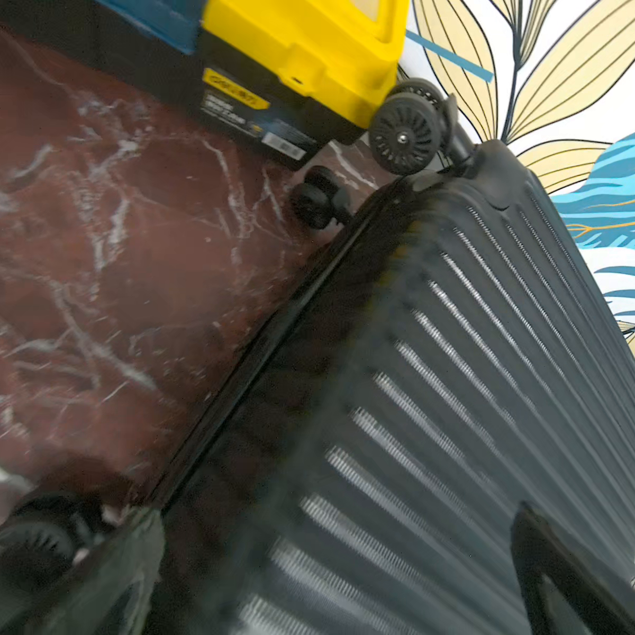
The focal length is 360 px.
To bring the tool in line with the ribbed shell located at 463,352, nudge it right.
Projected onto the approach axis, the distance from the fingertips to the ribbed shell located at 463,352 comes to 11.0 centimeters.
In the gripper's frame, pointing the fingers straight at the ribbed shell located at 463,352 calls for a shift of 7.2 centimeters right and 2.1 centimeters down.
